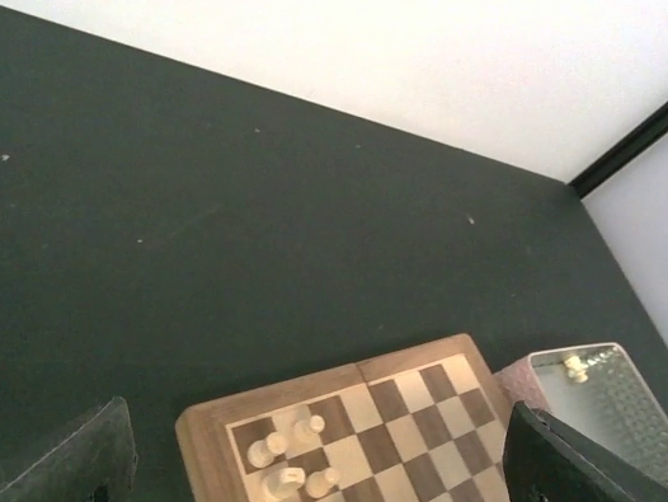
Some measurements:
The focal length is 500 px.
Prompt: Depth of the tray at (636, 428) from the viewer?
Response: 0.537 m

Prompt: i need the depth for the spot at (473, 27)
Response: 0.627 m

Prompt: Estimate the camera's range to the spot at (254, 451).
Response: 0.310 m

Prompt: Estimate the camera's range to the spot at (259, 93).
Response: 0.594 m

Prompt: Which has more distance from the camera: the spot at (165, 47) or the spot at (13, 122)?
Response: the spot at (165, 47)

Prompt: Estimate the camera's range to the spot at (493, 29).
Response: 0.635 m

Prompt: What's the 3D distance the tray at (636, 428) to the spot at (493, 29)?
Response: 0.496 m

